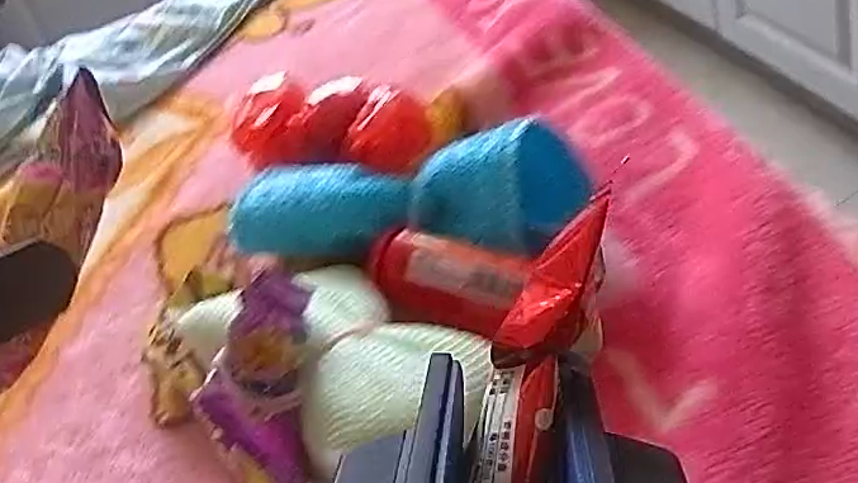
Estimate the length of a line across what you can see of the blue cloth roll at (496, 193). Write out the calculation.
Real size ≈ 6.1 cm
Edges: (453, 239), (556, 131)
Size in the image = sqrt((556 - 453)^2 + (239 - 131)^2) = 149 px
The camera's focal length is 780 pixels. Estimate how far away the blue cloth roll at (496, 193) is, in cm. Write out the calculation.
Depth = focal length * real size / size in the image = 780 * 6.1 / 149 = 31.9 cm
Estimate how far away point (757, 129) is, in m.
1.22
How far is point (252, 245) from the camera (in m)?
0.35
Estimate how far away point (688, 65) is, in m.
1.40
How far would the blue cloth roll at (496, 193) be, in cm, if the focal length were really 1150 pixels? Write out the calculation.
Depth = focal length * real size / size in the image = 1150 * 6.1 / 149 = 47.1 cm
